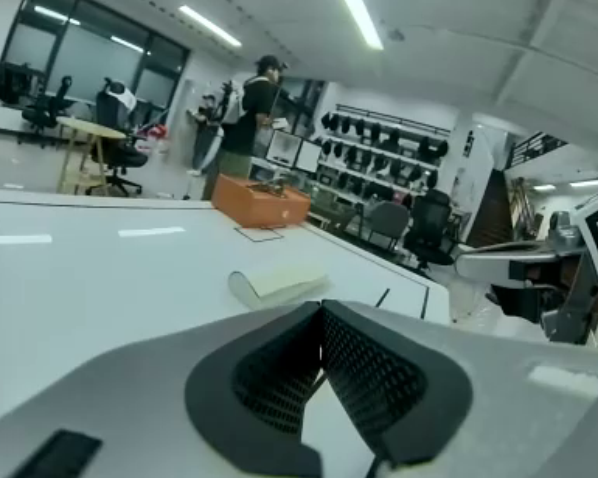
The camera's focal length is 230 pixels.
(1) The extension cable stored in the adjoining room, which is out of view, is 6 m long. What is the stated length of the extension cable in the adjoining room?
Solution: 6 m
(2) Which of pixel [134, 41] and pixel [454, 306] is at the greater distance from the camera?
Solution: Pixel [134, 41]
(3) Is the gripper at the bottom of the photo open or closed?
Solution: The gripper appears to be closed, with the tips of its fingers meeting.
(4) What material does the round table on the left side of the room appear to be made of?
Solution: The round table appears to be made of light-coloured wood.
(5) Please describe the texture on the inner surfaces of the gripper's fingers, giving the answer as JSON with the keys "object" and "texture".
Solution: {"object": "inner surfaces of the gripper fingers", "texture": "a regular grid of small raised or recessed cells"}
